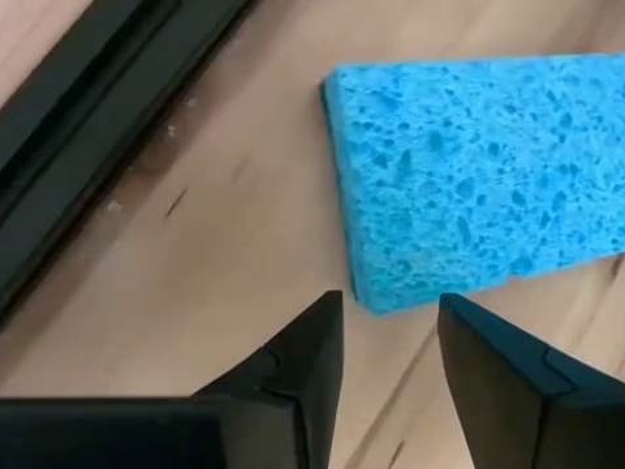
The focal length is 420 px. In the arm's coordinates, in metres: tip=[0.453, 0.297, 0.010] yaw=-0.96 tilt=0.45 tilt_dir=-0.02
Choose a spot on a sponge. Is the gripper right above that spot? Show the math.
Sponge: pixel (492, 176)
Where the gripper would land: (397, 312)
Error right in the image ≈ 0.025 m
Error up in the image ≈ 0.035 m
Image right, in the arm's axes = (cos(yaw), sin(yaw)) = (cos(-0.96), sin(-0.96)) = (0.574, -0.819)
Image up, in the arm's axes = (-sin(yaw), cos(yaw)) = (0.819, 0.574)
Move = error right · image right + error up · image up = 0.025 · (0.574, -0.819) + 0.035 · (0.819, 0.574) = (0.043, 0.000) m
Goal = tip + move = (0.453, 0.297) + (0.043, 0.000) = (0.496, 0.297) m
Length of the move = √(0.043² + 0.000²) = 0.043 m
Lined up (within 0.02 m)? 0.043 ≥ 0.02, so no
